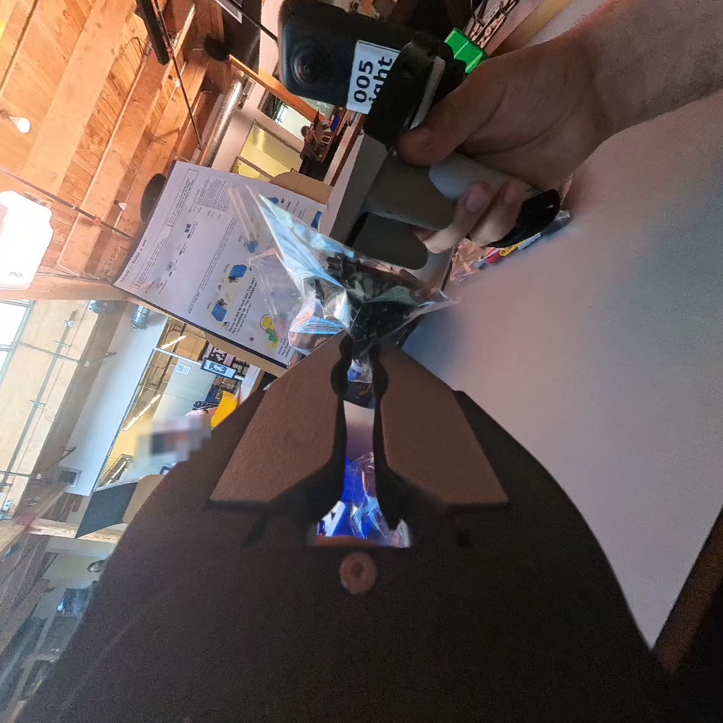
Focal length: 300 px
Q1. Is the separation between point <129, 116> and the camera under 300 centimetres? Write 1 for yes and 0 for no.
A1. 0

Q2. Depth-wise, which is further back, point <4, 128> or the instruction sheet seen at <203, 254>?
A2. point <4, 128>

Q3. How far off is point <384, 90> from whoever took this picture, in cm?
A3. about 13.9 centimetres

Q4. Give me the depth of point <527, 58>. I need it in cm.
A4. about 15.3 centimetres

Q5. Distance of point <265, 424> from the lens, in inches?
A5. about 3.3 inches

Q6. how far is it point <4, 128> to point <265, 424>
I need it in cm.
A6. about 486.0 centimetres

